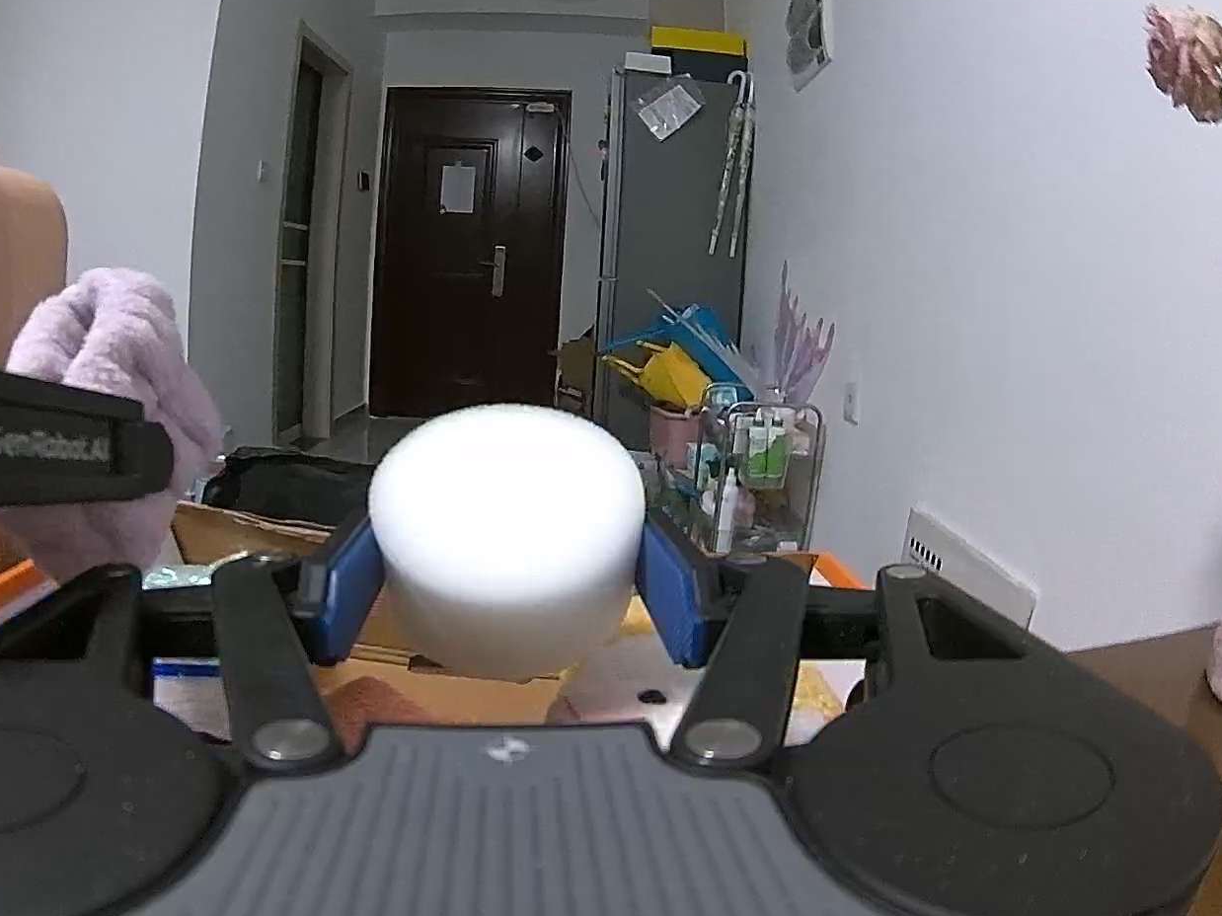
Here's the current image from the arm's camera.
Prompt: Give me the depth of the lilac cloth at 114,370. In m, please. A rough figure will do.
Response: approx. 0.17 meters

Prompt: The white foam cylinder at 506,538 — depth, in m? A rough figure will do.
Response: approx. 0.12 meters

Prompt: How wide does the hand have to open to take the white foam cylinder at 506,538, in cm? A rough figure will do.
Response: approx. 5 centimeters

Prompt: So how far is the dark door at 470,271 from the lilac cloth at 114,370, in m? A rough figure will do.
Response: approx. 4.43 meters

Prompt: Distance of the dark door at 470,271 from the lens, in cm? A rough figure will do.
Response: approx. 457 centimeters

